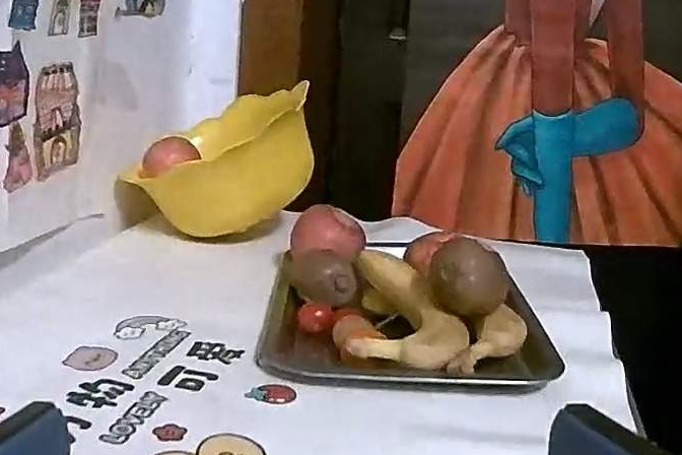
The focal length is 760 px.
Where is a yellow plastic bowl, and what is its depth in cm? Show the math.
Position in the image: (254, 167)
Edges: (162, 213), (305, 126)
Apparent span = √((305 - 162)² + (213 - 126)²) = 167 px
Real span ≈ 16.9 cm
Distance = focal length × real span / apparent span = 760 × 16.9 / 167 = 76.9 cm
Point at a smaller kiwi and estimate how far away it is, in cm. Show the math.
Position in the image: (468, 276)
Edges: (432, 258), (505, 300)
Apparent span = √((505 - 432)² + (300 - 258)²) = 84 px
Real span ≈ 6.0 cm
Distance = focal length × real span / apparent span = 760 × 6.0 / 84 = 54.3 cm
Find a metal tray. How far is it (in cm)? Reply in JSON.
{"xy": [293, 354], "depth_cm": 50.3}
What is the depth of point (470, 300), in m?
0.504
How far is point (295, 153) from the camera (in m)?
0.764
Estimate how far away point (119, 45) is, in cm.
75.3
